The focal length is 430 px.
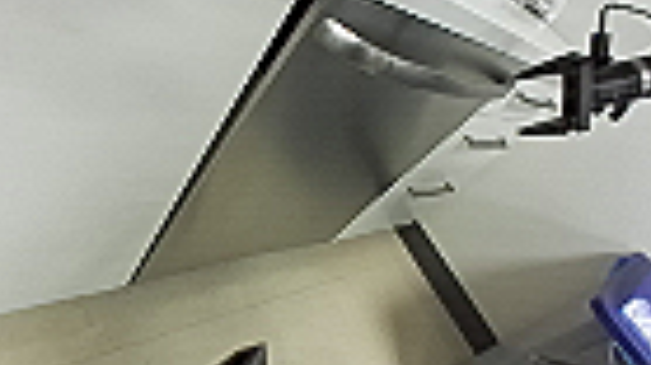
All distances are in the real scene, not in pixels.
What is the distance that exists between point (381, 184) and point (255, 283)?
453 mm

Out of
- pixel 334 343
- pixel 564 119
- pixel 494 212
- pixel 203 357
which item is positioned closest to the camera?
pixel 564 119

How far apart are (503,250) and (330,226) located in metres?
0.642

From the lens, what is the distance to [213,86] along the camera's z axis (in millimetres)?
532

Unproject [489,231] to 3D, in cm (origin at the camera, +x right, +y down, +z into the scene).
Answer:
(56.3, 16.9, 146.6)

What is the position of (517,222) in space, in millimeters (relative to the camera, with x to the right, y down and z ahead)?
(632, 131, 1403)

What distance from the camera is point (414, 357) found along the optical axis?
1.366m

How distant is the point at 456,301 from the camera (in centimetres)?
155.8

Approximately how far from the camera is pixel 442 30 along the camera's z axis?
2.033 ft

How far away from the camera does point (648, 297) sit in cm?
87.9

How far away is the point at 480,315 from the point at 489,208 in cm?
38.7

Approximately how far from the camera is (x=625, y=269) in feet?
3.316

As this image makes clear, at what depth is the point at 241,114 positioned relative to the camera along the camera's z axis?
0.591 m

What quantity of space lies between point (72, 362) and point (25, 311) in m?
0.145

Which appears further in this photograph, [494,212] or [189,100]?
[494,212]

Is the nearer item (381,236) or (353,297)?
(353,297)

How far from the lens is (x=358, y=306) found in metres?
1.372

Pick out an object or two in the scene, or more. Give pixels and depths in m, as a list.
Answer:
- pale panel (648, 320): 0.834 m
